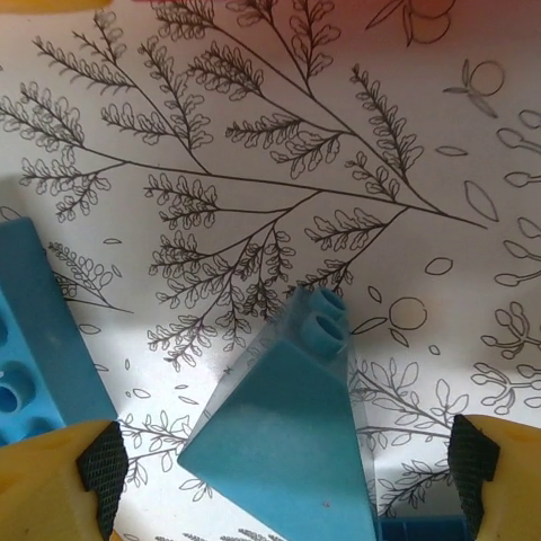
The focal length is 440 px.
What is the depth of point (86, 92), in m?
0.105
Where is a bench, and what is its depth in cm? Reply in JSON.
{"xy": [504, 135], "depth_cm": 9.4}
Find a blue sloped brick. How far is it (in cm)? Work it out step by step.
Pixel: (278, 428)
Edges: (189, 436), (352, 412)
Apparent size = sqrt((352 - 189)^2 + (436 - 412)^2) = 165 px
True size: about 3.4 cm
Depth = focal length * true size / apparent size = 440 * 3.4 / 165 = 9.1 cm
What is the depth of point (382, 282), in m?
0.107
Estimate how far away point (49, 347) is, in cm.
11.2
